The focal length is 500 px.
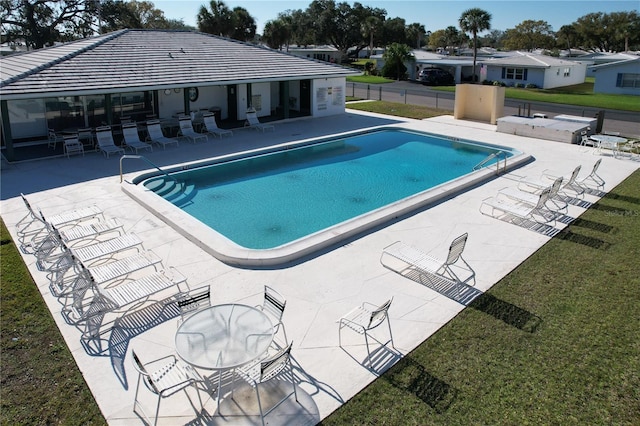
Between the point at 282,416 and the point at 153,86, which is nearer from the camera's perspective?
the point at 282,416

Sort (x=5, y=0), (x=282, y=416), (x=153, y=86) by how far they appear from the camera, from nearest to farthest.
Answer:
1. (x=282, y=416)
2. (x=153, y=86)
3. (x=5, y=0)

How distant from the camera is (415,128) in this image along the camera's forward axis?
2327 centimetres

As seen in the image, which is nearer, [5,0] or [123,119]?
[123,119]

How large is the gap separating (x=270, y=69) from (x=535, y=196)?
15.3 m

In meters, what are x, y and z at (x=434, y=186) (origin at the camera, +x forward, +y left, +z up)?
(15.20, -3.49, 0.81)

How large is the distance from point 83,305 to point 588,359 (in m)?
7.47

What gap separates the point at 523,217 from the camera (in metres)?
11.6

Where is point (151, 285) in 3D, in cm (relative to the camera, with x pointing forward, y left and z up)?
(798, 270, -116)

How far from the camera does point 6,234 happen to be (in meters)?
10.7

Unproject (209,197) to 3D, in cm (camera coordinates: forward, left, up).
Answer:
(1436, 318, 45)

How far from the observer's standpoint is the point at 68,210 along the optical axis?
12.2m

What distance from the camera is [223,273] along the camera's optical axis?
29.7 ft

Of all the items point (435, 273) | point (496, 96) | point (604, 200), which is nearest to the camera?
point (435, 273)

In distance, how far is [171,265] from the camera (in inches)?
368

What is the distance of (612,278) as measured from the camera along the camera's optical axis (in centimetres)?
894

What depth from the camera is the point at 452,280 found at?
29.2 ft

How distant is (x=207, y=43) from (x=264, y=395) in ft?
76.3

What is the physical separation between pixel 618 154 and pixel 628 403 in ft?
50.2

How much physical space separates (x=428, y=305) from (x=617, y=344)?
2672 mm

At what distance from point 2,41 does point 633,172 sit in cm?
6210

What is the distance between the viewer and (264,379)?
19.3 feet

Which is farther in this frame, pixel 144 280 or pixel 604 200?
pixel 604 200
